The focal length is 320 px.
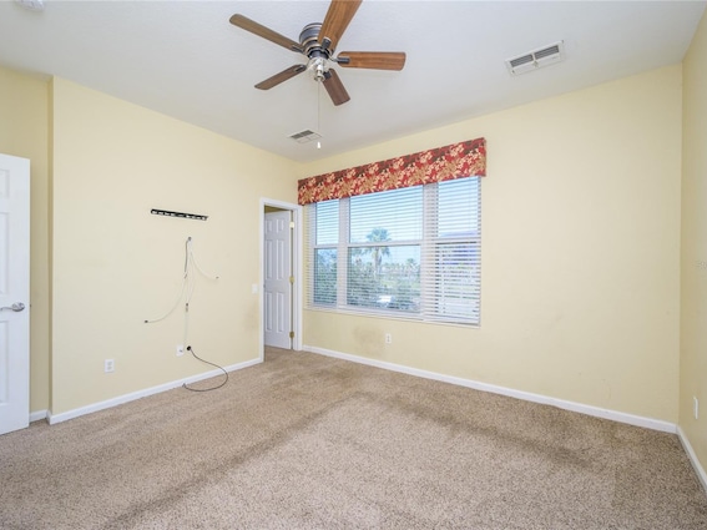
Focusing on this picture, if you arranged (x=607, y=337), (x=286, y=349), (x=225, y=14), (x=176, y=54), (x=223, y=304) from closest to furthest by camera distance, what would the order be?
(x=225, y=14) < (x=176, y=54) < (x=607, y=337) < (x=223, y=304) < (x=286, y=349)

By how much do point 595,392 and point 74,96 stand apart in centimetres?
498

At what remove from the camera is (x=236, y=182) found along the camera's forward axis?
12.8 feet

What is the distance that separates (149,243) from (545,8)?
358 centimetres

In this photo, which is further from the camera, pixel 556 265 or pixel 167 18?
pixel 556 265

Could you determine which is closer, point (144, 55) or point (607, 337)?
point (144, 55)

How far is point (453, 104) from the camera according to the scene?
307cm

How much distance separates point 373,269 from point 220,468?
2.73 metres

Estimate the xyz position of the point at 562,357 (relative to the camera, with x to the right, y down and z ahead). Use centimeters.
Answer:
(183, 81, 291)

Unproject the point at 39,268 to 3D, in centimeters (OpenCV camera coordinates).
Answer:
(-259, 3, 255)

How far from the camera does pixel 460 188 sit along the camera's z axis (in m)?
3.47

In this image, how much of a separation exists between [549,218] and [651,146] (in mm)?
829

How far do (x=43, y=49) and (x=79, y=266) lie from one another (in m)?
1.60

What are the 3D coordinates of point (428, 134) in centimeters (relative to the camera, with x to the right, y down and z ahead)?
(83, -147, 366)

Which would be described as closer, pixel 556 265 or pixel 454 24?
pixel 454 24

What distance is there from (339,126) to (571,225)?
2.43 metres

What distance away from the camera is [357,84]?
8.80ft

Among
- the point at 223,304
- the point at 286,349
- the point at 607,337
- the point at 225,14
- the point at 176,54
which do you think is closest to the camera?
the point at 225,14

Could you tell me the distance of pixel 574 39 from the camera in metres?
2.21

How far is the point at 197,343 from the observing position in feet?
11.5

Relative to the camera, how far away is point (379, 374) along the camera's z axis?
12.2 feet

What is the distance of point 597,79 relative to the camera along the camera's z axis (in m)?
2.68

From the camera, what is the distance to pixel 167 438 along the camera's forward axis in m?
2.30
